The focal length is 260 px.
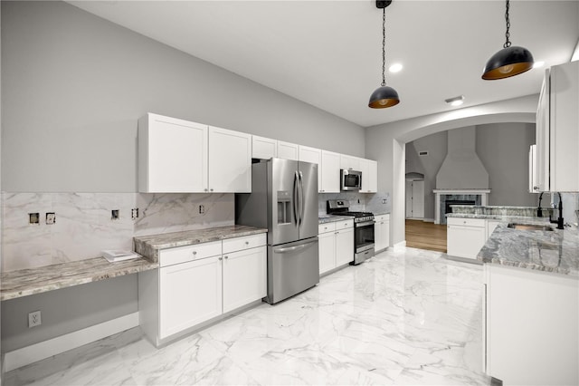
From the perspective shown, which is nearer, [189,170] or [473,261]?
[189,170]

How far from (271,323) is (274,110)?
3133 mm

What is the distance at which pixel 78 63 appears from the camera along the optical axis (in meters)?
2.40

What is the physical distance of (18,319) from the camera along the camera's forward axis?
2096mm

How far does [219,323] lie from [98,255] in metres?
1.37

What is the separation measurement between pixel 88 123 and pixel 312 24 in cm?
237

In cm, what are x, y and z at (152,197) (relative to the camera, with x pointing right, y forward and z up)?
(-148, 284, -4)

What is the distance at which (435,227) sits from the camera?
9938mm

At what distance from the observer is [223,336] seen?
255 centimetres

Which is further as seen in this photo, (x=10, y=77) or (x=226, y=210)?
(x=226, y=210)

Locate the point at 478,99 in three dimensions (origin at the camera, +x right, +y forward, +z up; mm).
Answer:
(3417, 4754, 1696)

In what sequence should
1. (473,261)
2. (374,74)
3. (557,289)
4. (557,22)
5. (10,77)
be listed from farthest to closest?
(473,261), (374,74), (557,22), (10,77), (557,289)

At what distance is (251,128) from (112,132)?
182 centimetres

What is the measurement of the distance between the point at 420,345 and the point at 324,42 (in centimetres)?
325

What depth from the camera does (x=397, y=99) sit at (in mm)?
2500

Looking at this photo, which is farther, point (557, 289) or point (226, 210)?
point (226, 210)

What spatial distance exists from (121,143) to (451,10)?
3427 mm

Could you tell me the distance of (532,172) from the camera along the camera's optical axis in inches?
175

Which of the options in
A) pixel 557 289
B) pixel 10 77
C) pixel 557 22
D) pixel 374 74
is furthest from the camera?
pixel 374 74

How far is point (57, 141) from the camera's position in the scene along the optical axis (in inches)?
90.0

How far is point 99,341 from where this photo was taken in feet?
8.08

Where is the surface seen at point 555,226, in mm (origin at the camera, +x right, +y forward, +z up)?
(3841, 3783, -476)

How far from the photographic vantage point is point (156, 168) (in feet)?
8.33
